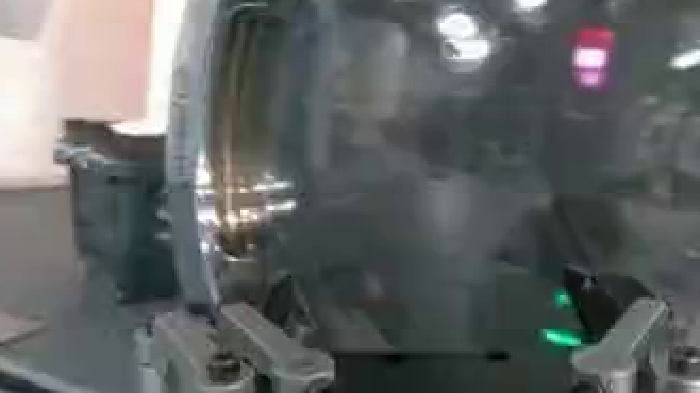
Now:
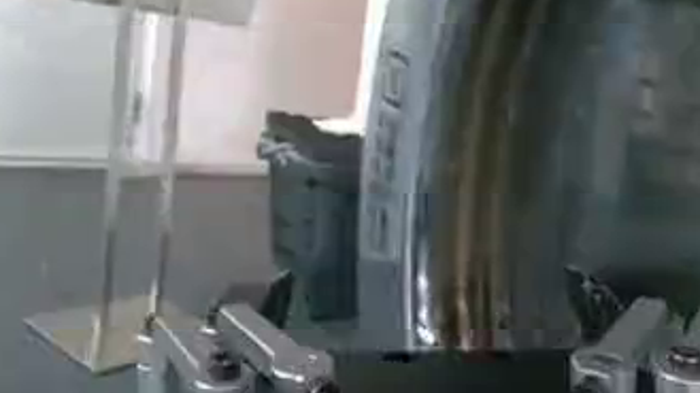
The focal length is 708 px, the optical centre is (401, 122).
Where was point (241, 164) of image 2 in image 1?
[32, 176]
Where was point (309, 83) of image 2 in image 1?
[102, 82]
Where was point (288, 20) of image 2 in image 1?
[73, 27]
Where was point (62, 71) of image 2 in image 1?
out of view
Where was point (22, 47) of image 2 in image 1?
out of view
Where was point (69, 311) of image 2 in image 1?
out of view
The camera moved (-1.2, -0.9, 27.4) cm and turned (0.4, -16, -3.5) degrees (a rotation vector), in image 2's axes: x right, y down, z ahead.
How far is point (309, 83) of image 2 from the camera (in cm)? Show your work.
Match in image 1: (102, 82)
Lens distortion: small
With the camera's turn undone = (102, 82) rotated by (-0.4, 16, 3.5) degrees = (318, 79)
Parallax in x = 318 − 309 = 9 px, too small to triangulate
Depth ≈ 355.6 cm
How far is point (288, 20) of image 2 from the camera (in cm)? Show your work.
Match in image 1: (73, 27)
Lens distortion: small
With the camera's turn undone = (73, 27) rotated by (-0.4, 16, 3.5) degrees = (296, 27)
Parallax in x = 296 − 288 = 8 px, too small to triangulate
Depth ≈ 347.2 cm
